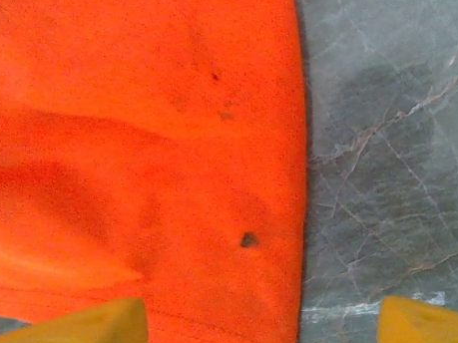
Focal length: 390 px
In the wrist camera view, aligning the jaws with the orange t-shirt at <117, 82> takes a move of 4.8 centimetres to the left and 4.2 centimetres up.
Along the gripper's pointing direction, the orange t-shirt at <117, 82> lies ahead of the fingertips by 5.9 centimetres.
